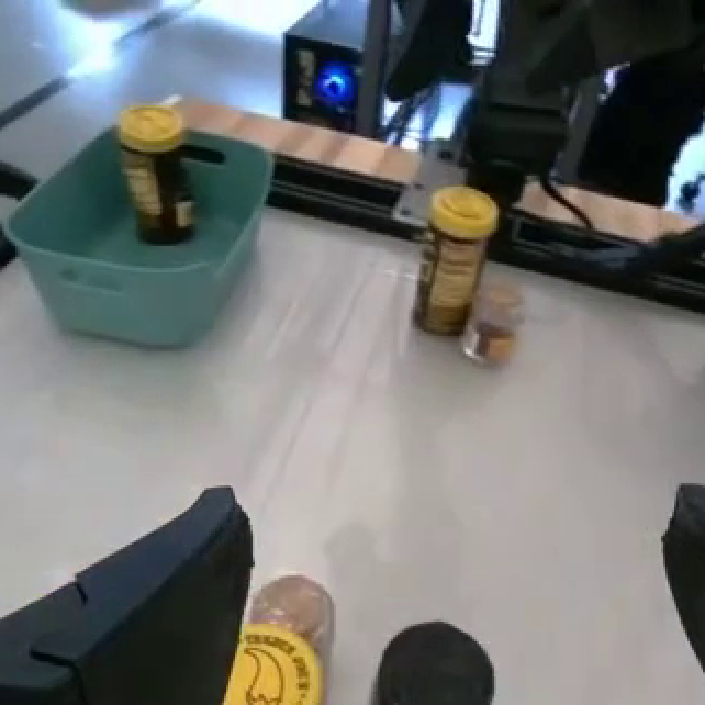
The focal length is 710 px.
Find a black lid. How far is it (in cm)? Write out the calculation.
Location: (435, 673)
Edge pixels: (378, 670), (493, 699)
Apparent size = √((493 − 378)² + (699 − 670)²) = 119 px
Real size ≈ 4.5 cm
Distance = focal length × real size ÷ apparent size = 710 × 4.5 ÷ 119 = 26.8 cm
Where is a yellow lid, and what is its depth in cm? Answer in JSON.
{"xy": [271, 681], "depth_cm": 25.4}
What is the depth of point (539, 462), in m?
0.497
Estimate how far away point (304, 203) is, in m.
0.682
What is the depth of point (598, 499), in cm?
47.9
